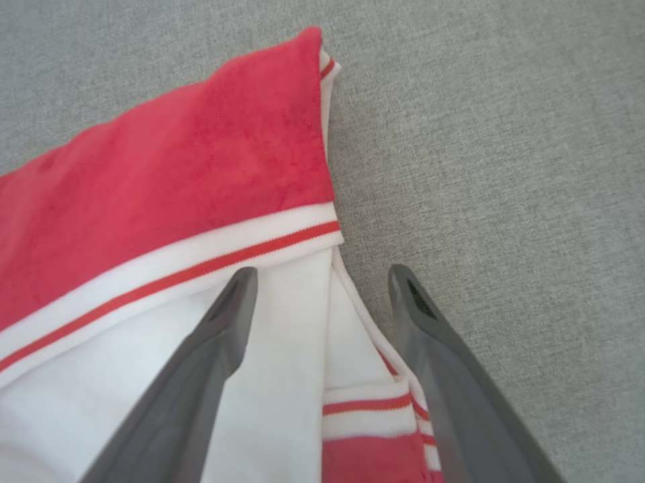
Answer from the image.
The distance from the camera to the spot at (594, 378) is 10.5 centimetres.
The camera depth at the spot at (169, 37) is 15.4 centimetres.
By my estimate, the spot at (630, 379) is 10.3 centimetres from the camera.
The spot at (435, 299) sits 11.6 centimetres from the camera.
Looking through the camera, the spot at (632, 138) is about 11.5 centimetres away.
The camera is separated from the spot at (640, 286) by 10.6 centimetres.
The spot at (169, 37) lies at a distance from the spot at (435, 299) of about 16.1 centimetres.
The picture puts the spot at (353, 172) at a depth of 12.8 centimetres.
